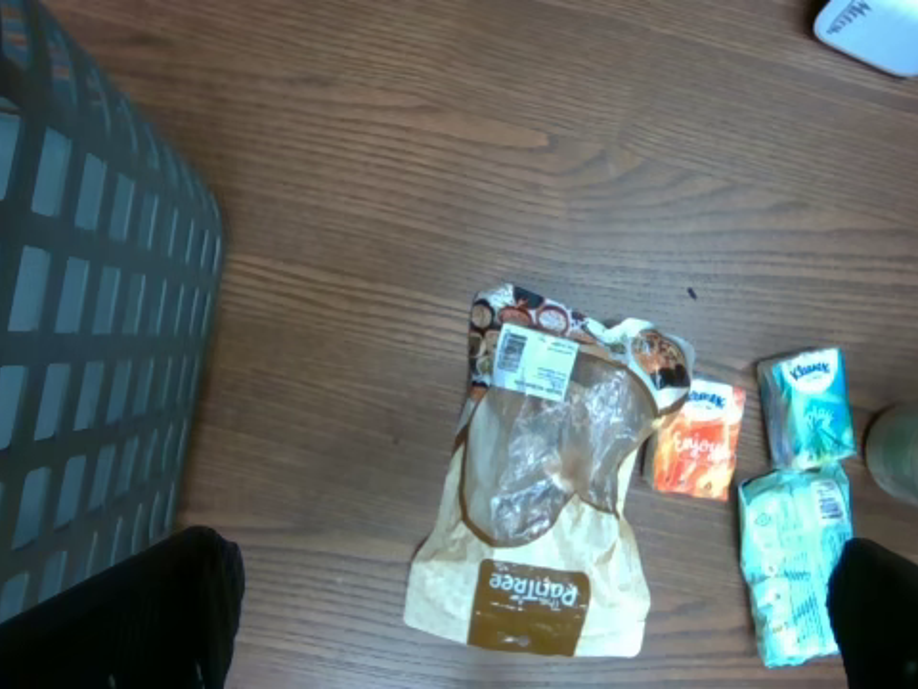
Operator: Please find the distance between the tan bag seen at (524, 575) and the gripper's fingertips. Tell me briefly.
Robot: About 29.8 centimetres from the tan bag seen at (524, 575).
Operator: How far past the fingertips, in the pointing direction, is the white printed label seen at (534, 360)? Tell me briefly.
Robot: About 26.4 centimetres, forward only.
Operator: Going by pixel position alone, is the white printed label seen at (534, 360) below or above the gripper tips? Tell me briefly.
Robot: The white printed label seen at (534, 360) appears above the gripper tips in the camera image.
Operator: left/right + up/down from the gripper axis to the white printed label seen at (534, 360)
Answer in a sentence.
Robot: The in-plane displacement from the gripper axis to the white printed label seen at (534, 360) amounts to 0.2 centimetres right and 10.2 centimetres down.
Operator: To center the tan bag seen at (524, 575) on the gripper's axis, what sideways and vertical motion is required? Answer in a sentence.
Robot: To line the gripper up with the tan bag seen at (524, 575) in its own frame, it should move 0.3 centimetres left and 21.7 centimetres down.
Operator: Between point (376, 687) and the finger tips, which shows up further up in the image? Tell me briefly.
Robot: In the image, the finger tips appear further up.
